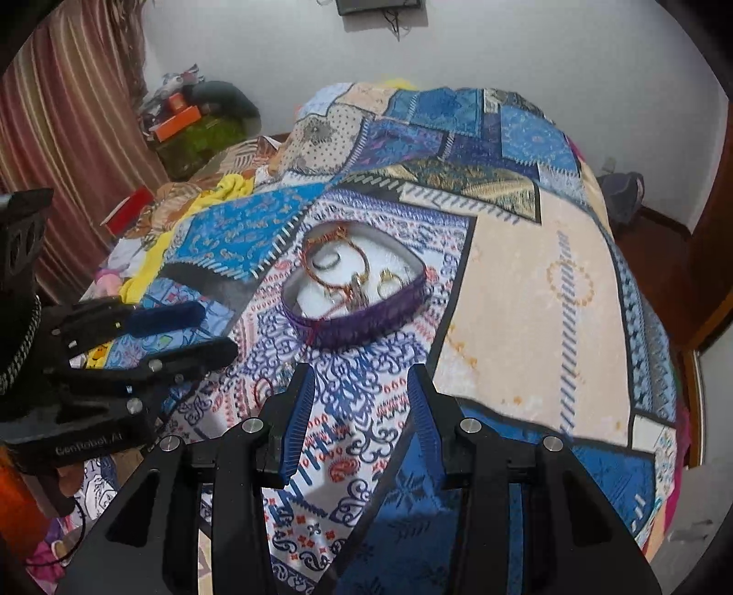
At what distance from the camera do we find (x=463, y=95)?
0.584m

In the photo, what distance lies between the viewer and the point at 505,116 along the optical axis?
52.5 centimetres

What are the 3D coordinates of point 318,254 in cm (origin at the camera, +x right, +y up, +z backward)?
(-3.1, 3.8, -22.1)

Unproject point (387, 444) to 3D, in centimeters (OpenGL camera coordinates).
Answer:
(1.7, -7.7, -14.0)

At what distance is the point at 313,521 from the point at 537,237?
30.5 cm

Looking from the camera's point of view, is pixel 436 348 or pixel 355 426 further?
pixel 436 348

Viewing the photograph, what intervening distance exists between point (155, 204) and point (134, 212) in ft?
0.672

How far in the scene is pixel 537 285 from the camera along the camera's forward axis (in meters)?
0.210

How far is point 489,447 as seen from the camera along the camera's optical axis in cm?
6.5

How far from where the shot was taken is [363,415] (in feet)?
0.512

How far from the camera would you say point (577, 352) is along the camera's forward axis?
166 millimetres

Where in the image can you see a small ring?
[264, 389]

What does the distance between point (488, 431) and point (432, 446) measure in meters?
0.018

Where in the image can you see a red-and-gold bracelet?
(339, 261)

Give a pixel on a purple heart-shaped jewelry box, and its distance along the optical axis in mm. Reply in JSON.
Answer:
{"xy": [362, 321], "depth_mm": 179}

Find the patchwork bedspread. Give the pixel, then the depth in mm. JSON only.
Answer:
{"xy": [527, 256], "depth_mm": 230}

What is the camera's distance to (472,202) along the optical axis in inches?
10.89

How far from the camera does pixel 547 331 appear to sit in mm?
183

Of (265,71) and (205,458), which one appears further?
(265,71)

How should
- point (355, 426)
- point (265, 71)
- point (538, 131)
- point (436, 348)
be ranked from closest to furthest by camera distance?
point (355, 426), point (436, 348), point (538, 131), point (265, 71)

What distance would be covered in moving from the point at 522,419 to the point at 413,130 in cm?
62.8
